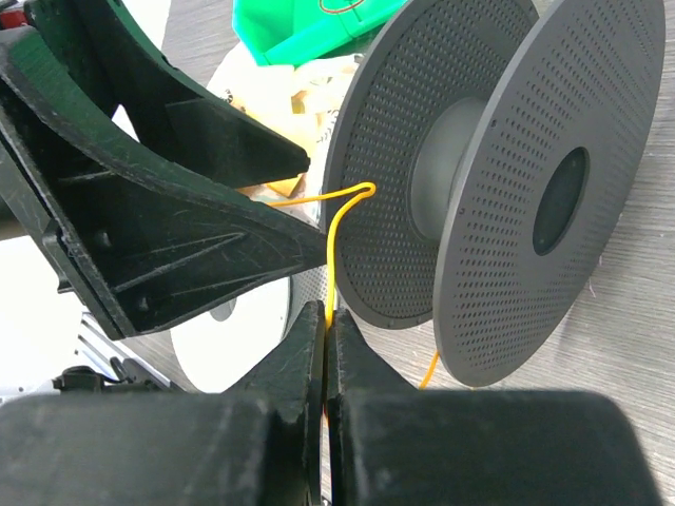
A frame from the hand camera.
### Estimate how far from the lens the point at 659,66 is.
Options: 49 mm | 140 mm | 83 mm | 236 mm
236 mm

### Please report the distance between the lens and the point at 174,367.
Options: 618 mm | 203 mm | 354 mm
618 mm

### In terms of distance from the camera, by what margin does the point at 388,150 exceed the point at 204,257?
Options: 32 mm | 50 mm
50 mm

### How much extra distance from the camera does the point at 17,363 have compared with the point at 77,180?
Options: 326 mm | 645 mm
645 mm

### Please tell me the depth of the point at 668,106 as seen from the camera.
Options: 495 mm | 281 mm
281 mm

